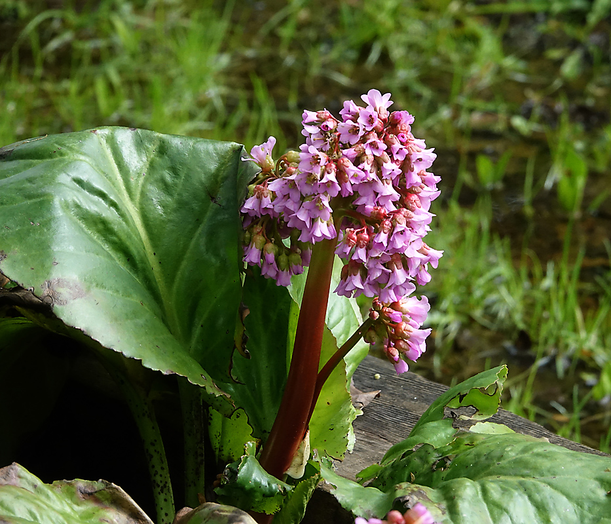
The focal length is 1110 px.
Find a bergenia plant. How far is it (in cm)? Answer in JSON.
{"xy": [351, 223], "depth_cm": 74.0}
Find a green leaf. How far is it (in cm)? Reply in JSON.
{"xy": [338, 382], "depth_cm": 81.4}
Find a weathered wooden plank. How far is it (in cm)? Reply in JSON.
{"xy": [408, 411], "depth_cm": 94.0}
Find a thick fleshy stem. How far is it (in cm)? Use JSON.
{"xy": [300, 364], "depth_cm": 76.5}
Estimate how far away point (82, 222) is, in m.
0.746
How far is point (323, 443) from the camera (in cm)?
83.7
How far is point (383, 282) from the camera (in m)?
0.715
